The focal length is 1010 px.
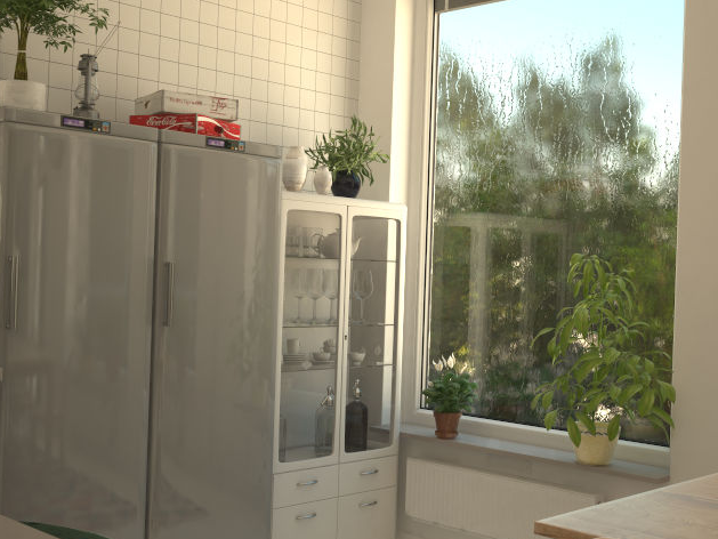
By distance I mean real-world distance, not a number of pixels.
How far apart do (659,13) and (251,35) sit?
1795mm

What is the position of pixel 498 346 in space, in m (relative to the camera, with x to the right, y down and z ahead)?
(0.64, 0.36, 4.63)

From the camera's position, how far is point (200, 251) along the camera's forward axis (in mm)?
3827

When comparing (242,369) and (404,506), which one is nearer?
(242,369)

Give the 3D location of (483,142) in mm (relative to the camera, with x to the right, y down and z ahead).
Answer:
(584, -597, 4724)

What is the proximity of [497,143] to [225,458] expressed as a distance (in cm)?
190

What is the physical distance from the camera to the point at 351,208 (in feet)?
14.6

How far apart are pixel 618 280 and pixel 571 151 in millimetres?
728

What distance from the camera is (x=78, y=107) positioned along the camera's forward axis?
405 cm

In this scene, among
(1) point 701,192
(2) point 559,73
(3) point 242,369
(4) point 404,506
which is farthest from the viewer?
(4) point 404,506

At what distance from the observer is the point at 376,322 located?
457 cm

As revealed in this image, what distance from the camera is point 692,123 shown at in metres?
3.76

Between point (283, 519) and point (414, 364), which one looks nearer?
point (283, 519)

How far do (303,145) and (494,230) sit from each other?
100cm

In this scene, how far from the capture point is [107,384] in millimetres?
3574

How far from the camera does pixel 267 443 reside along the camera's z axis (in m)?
4.07

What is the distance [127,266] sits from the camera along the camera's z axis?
362 cm

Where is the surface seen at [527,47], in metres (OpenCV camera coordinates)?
(0.77, -1.01, 4.55)

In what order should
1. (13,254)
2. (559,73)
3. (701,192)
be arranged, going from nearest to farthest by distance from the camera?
1. (13,254)
2. (701,192)
3. (559,73)

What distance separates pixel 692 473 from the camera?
3.73 m

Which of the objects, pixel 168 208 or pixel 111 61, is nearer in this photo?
pixel 168 208

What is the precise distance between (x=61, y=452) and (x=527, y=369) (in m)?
2.05

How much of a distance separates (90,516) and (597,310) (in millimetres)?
2012
